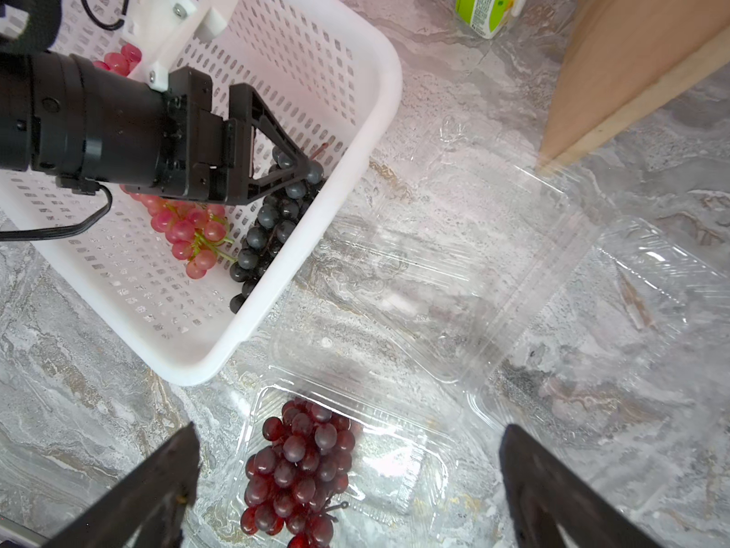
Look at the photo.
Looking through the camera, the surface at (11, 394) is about 0.368 m away.
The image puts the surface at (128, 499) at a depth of 0.067 m.
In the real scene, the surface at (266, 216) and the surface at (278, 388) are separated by 0.168 m, point to point.
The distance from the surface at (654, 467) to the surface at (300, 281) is 0.333 m.
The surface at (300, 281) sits 0.310 m from the camera.
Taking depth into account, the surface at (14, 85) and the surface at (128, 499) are 0.165 m apart.
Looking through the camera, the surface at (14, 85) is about 0.120 m away.
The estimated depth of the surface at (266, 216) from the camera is 0.252 m.
